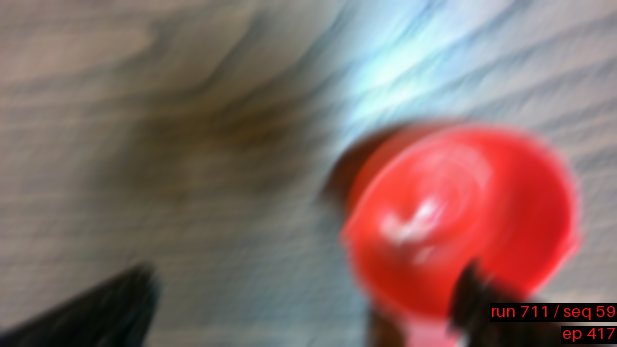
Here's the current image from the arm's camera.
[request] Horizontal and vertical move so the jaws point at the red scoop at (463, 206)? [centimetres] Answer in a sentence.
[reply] Move 5.7 cm to the right and 1.2 cm up to align with the red scoop at (463, 206).
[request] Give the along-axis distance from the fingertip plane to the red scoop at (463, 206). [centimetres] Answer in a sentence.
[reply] That'd be 2.6 cm.
